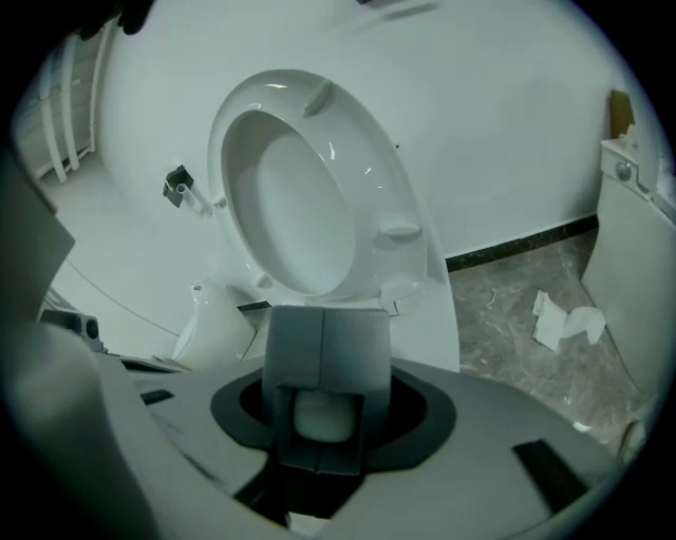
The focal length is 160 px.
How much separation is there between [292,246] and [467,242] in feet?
2.177

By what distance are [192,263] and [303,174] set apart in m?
1.458

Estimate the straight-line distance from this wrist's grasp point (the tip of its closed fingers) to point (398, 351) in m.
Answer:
0.164

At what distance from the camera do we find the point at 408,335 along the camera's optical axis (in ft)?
0.731

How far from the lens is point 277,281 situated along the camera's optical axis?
0.292 metres

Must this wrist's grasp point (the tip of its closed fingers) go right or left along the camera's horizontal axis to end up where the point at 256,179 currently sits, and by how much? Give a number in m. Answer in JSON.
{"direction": "left", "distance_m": 0.142}

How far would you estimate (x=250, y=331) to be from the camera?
3.630 feet

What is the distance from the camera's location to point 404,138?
0.362 meters

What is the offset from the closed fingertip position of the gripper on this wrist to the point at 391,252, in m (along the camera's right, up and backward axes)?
(0.080, 0.075, -0.100)

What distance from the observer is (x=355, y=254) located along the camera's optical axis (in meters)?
0.208

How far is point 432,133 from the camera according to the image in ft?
1.077

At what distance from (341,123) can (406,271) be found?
0.661ft

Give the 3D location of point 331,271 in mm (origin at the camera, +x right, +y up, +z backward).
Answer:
(-10, -5, -274)

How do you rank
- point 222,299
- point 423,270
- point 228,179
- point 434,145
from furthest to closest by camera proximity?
point 222,299 → point 434,145 → point 228,179 → point 423,270

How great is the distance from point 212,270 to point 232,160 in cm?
121.1

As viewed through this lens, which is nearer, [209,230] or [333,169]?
[333,169]

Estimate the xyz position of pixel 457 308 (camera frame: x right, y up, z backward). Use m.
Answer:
(0.473, -0.155, -0.526)

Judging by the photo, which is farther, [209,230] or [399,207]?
[209,230]

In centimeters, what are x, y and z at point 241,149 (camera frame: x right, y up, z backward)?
(-16.3, 20.5, -20.9)

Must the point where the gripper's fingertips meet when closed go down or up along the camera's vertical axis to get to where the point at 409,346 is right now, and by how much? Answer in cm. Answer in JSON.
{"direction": "down", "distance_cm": 6.2}

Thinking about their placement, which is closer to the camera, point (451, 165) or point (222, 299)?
point (451, 165)

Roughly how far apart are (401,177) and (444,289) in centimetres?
19.3

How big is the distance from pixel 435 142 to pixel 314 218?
0.436 meters

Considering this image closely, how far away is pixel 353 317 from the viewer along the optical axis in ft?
0.244

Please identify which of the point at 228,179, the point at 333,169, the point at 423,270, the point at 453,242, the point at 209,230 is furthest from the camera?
the point at 209,230

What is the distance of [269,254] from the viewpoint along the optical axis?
0.302 m

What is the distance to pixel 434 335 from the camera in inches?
7.85
